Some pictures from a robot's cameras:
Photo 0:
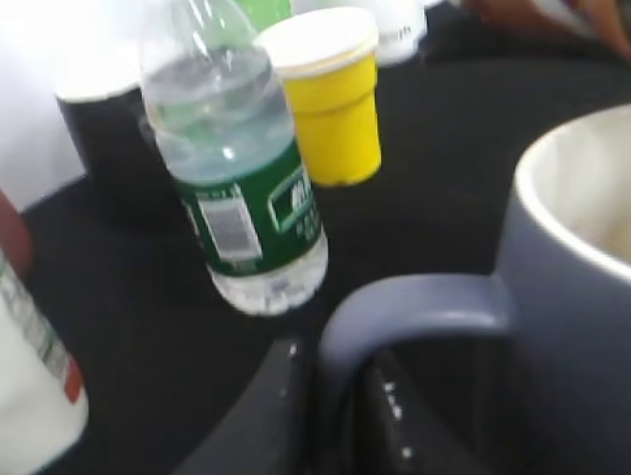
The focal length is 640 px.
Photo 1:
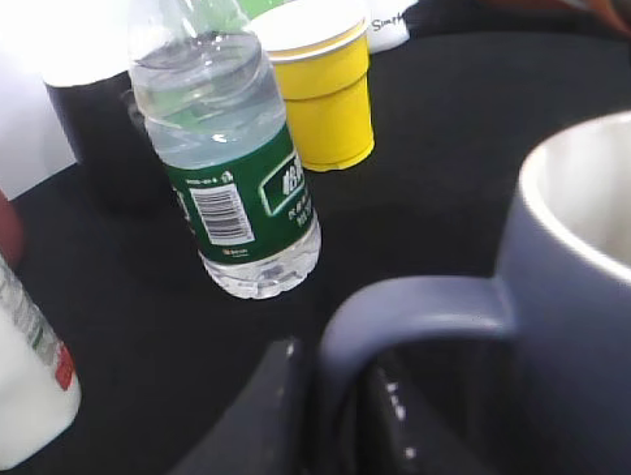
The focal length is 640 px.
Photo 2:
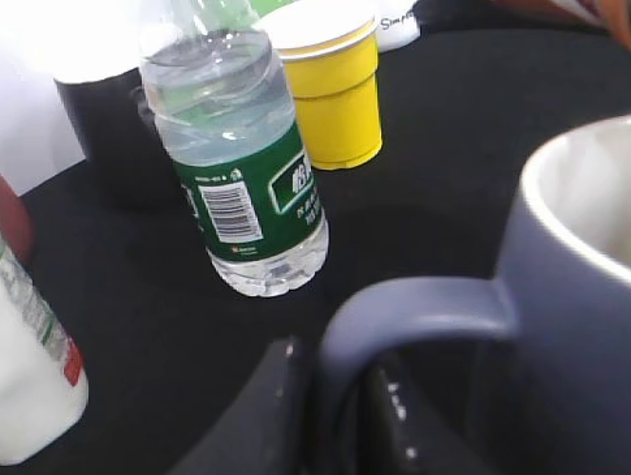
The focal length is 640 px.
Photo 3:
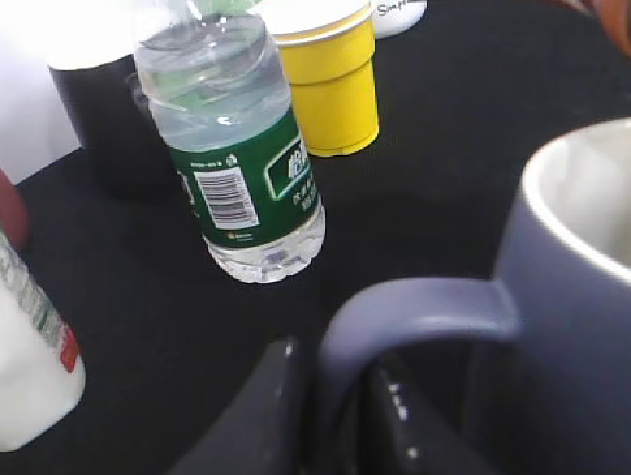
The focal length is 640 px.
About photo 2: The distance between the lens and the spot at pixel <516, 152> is 34.9 centimetres.
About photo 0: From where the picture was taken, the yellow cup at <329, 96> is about 34.5 centimetres away.
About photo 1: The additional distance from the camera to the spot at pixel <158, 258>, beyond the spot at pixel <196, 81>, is 10.2 centimetres.
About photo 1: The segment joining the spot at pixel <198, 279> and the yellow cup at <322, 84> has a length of 12.3 centimetres.
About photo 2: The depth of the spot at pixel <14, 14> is 41.3 centimetres.
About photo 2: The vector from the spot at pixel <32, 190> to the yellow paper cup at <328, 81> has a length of 23.5 centimetres.
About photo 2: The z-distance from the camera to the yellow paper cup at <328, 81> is 34.3 centimetres.
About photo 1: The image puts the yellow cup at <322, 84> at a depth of 34.3 centimetres.
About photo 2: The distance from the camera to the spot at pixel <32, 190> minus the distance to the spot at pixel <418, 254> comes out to 14.6 centimetres.
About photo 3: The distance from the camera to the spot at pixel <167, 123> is 25.9 centimetres.
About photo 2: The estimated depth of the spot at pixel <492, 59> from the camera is 44.6 centimetres.
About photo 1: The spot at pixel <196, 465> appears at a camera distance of 7.9 centimetres.
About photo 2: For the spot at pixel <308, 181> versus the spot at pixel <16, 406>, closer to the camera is the spot at pixel <16, 406>.
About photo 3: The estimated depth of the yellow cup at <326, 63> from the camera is 33.9 centimetres.
